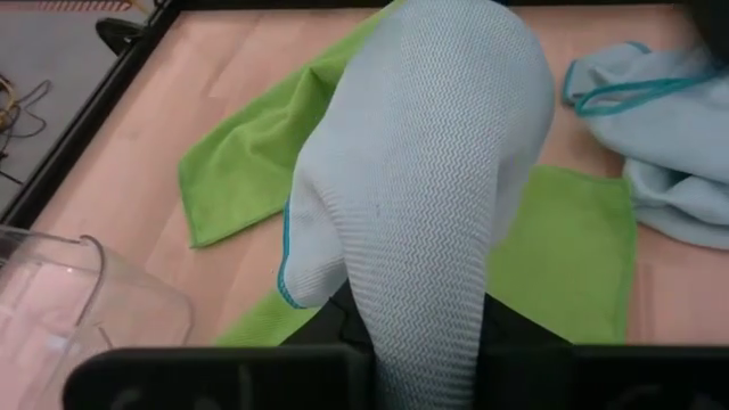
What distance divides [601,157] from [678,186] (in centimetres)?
5.8

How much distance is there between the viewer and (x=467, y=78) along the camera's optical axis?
0.226 ft

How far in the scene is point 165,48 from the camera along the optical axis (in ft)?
1.596

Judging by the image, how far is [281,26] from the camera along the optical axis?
1.510 ft

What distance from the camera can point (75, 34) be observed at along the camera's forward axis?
7.227 feet

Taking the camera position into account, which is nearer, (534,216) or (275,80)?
(534,216)

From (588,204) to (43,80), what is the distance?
2.745 m

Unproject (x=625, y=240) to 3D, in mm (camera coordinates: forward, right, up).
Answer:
(260, 184, -23)

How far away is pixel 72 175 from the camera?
0.404 m

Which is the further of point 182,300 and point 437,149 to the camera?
point 182,300

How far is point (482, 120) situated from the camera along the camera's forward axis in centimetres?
6.7

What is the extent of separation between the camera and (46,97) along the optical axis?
1.963 meters

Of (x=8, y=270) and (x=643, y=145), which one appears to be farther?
(x=8, y=270)

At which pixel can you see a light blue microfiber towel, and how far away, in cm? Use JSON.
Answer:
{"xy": [422, 195], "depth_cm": 6.4}

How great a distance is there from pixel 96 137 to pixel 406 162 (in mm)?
492

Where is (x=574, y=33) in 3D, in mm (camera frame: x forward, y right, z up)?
(368, 209, 176)

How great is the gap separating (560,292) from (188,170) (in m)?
0.342

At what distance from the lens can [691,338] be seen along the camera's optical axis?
0.755 feet
